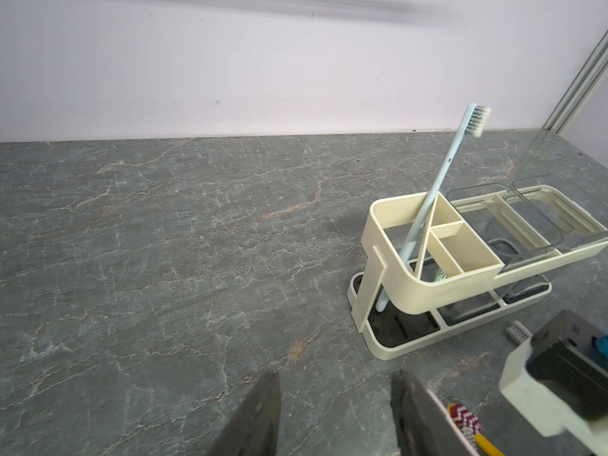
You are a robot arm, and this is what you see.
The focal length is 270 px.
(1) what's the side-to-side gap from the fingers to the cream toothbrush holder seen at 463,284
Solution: 4 in right
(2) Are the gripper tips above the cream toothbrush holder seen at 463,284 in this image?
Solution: no
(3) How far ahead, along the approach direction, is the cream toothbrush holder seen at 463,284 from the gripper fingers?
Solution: ~3 in
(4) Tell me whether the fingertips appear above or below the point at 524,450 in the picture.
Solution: above
